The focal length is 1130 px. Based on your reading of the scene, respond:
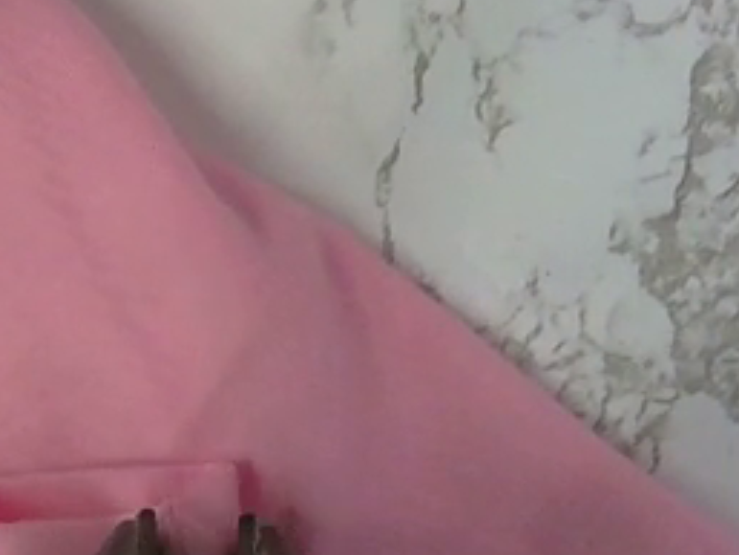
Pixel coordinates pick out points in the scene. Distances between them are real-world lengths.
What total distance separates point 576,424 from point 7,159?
87mm

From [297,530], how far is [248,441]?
0.046ft

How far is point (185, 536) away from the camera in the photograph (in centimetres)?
15.1

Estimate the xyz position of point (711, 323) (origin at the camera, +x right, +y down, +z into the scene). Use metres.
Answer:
(0.043, 0.006, 0.151)

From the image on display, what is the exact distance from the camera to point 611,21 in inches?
6.20

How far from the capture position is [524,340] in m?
0.157

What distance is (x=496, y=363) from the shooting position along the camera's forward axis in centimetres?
15.4

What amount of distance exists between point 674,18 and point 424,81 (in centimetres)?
3.3

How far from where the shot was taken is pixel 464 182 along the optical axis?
16.0cm

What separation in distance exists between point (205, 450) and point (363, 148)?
1.90 inches

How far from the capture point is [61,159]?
0.157 m

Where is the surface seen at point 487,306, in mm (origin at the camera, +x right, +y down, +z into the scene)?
(16, 4, 158)

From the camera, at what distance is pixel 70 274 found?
0.157 m

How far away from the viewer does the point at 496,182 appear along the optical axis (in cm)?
15.9

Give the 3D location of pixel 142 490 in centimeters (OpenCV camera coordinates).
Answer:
(-3.2, 3.0, 15.3)

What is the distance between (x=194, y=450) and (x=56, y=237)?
0.036 meters

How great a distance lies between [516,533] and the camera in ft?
0.489
